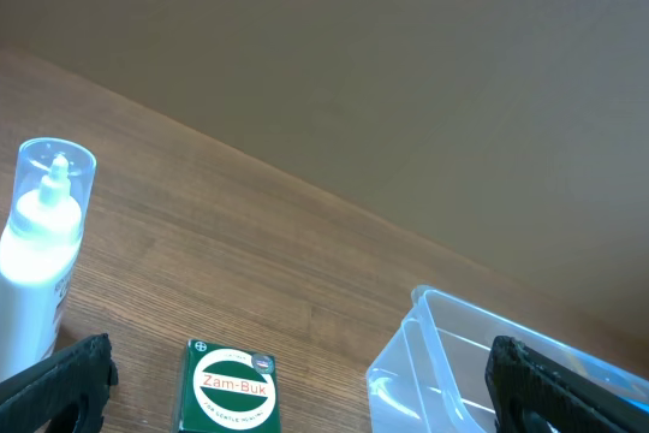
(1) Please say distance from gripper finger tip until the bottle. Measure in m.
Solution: Looks like 0.127 m.
